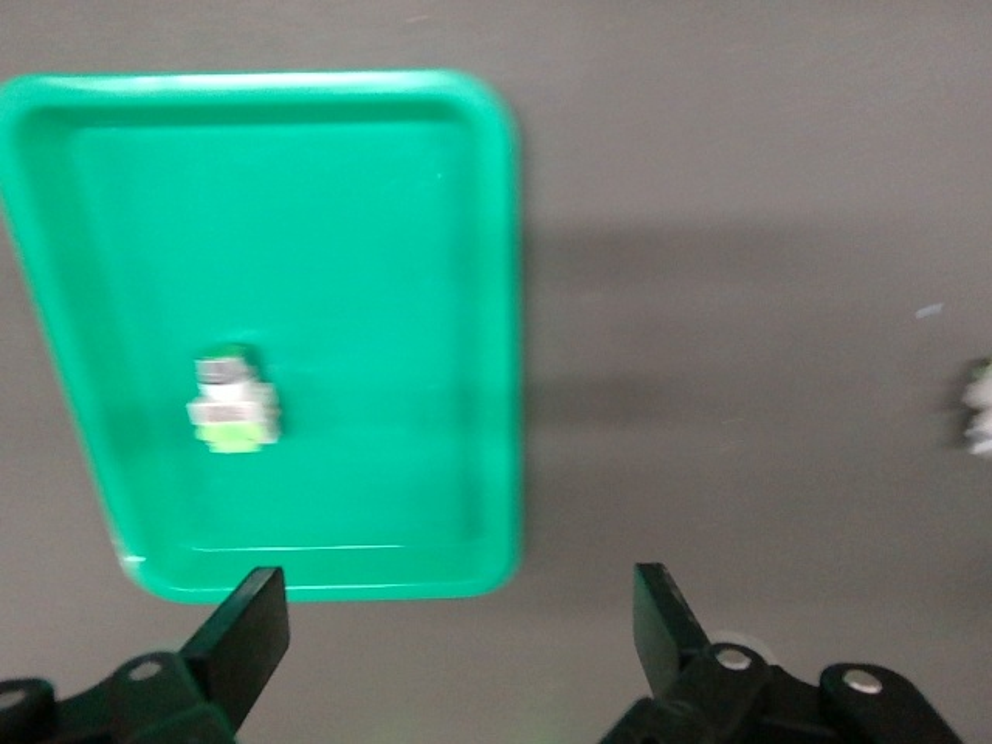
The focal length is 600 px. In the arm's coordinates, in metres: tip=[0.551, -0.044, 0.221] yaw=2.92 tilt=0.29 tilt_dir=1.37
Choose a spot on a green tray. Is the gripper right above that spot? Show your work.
Green tray: pixel (482, 310)
Spot straight below the gripper: (480, 358)
Error right in the image ≈ 0.003 m
Error up in the image ≈ 0.029 m
Image right, in the arm's axes = (cos(yaw), sin(yaw)) = (cos(2.92), sin(2.92)) = (-0.976, 0.220)
Image up, in the arm's axes = (-sin(yaw), cos(yaw)) = (-0.220, -0.976)
Move = error right × image right + error up × image up = 0.003 × (-0.976, 0.220) + 0.029 × (-0.220, -0.976) = (-0.009, -0.028) m
New position = tip + move = (0.551, -0.044) + (-0.009, -0.028) = (0.542, -0.072) m
Distance to move = √((-0.009)² + (-0.028)²) = 0.029 m
Lined up (within 0.02 m)? 0.029 ≥ 0.02, so no
